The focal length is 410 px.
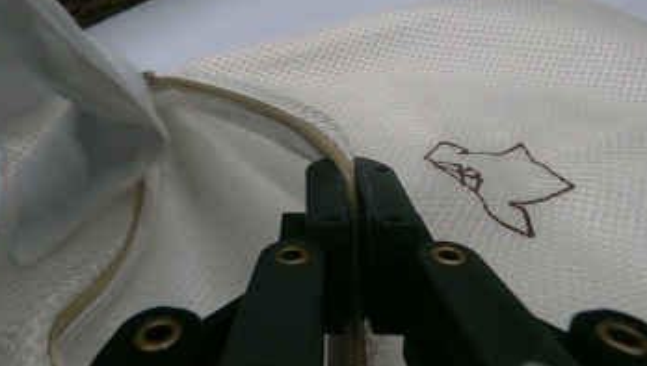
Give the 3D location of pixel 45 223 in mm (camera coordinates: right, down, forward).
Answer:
(-115, 17, 162)

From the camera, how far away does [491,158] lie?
191 millimetres

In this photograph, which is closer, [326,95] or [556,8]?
[326,95]

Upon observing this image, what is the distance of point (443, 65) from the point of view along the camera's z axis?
24.1 centimetres

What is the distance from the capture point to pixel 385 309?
0.080m

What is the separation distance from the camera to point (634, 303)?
5.57 inches

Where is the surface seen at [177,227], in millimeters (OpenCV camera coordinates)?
(-57, 18, 157)

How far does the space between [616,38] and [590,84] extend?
0.166 ft

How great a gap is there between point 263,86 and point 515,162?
0.136 meters

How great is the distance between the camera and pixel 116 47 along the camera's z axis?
270 millimetres

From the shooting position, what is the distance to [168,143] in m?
0.163

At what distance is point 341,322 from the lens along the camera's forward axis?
0.079 m

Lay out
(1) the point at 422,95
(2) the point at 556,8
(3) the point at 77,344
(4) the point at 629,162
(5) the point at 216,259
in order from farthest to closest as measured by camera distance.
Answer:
(2) the point at 556,8 → (1) the point at 422,95 → (4) the point at 629,162 → (5) the point at 216,259 → (3) the point at 77,344

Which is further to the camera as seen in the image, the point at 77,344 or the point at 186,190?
the point at 186,190

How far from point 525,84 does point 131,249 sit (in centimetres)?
21.4

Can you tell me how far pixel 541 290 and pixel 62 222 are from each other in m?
0.187

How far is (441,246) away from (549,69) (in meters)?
0.202

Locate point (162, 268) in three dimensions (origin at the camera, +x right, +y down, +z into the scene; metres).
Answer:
(-0.059, 0.031, 0.147)

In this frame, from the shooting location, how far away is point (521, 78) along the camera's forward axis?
22.9 centimetres

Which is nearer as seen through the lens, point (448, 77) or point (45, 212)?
point (45, 212)

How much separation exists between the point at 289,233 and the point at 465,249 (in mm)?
35

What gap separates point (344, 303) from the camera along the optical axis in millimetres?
80

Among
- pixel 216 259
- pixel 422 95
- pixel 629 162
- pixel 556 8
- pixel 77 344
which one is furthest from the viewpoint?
pixel 556 8
